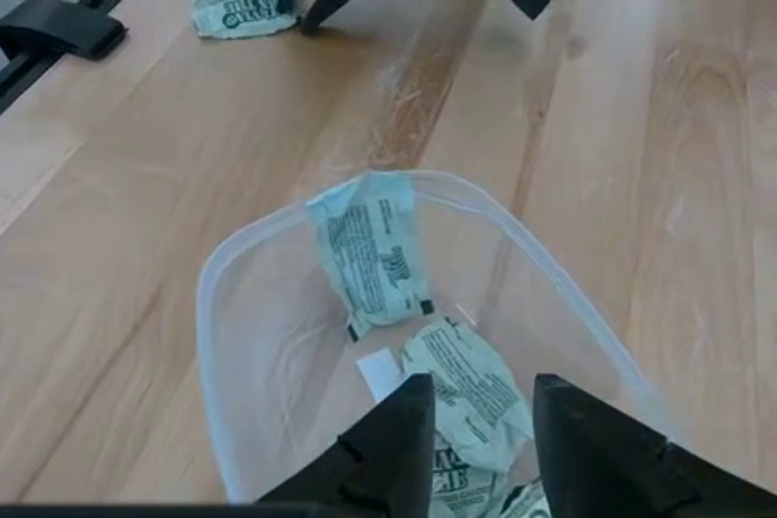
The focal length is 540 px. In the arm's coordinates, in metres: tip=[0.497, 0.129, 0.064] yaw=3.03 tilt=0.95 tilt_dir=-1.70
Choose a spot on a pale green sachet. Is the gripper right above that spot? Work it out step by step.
Pale green sachet: at (483, 408)
Where the gripper would land: (461, 475)
Offset right in the picture ≈ 0.007 m
Offset up in the picture ≈ 0.018 m
Picture right, in the arm's axes = (cos(yaw), sin(yaw)) = (cos(3.03), sin(3.03)) = (-0.994, 0.111)
Picture up, in the arm's axes = (-sin(yaw), cos(yaw)) = (-0.111, -0.994)
Move = offset right * picture right + offset up * picture up = 0.007 * (-0.994, 0.111) + 0.018 * (-0.111, -0.994) = (-0.009, -0.017) m
Target = tip + move = (0.497, 0.129) + (-0.009, -0.017) = (0.488, 0.112) m
Distance to move = sqrt((-0.009)^2 + (-0.017)^2) = 0.019 m
Lined up (within 0.02 m)? 0.019 < 0.02, so yes
